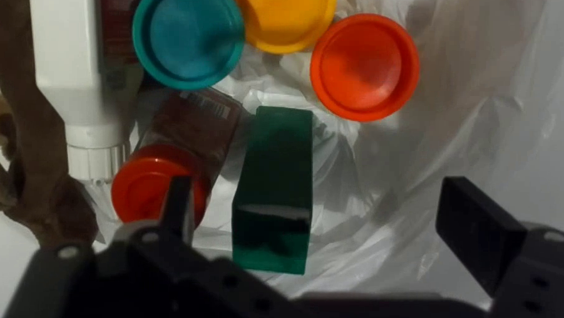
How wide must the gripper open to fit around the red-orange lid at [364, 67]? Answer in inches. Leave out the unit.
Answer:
2.0
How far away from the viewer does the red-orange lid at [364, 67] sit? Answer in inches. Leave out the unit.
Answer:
8.8
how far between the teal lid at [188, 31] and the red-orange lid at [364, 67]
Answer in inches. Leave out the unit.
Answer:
3.4
